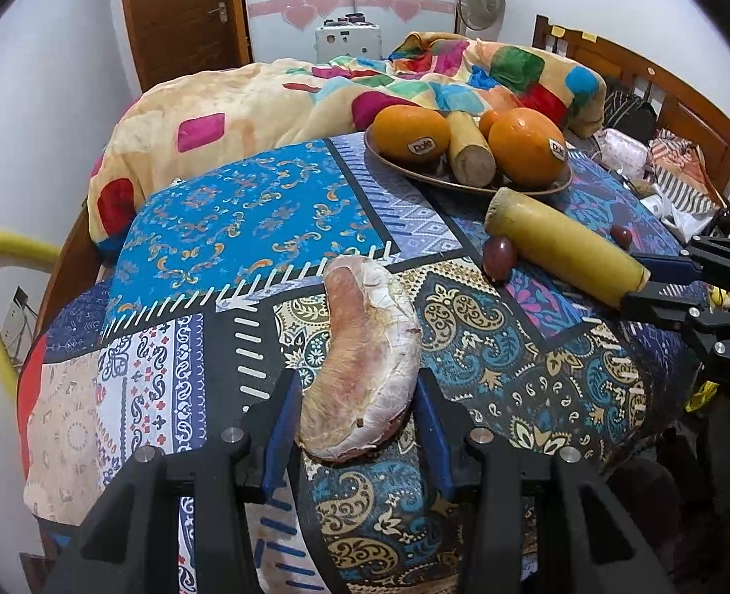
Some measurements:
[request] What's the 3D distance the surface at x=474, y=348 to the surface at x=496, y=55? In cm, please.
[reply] Looks like 86.4 cm.
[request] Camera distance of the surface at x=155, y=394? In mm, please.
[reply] 123 mm or so.
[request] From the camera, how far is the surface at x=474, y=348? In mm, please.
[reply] About 137 mm.
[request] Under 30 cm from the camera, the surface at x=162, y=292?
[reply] yep
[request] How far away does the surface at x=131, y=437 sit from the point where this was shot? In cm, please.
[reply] The surface at x=131, y=437 sits about 10.6 cm away.
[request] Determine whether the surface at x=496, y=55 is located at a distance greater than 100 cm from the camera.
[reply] nope
